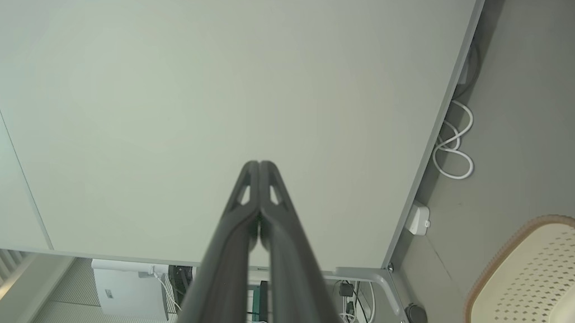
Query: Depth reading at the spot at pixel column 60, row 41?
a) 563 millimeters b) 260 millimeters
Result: a
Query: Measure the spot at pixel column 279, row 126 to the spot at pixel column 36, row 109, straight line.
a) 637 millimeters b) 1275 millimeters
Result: a
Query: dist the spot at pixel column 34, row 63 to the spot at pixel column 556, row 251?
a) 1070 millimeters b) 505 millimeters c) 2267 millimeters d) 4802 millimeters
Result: a
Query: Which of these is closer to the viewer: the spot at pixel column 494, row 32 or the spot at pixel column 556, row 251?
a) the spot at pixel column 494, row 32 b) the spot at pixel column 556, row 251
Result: b
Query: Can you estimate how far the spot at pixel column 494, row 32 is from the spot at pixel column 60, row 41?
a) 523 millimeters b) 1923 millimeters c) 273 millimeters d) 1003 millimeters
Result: d
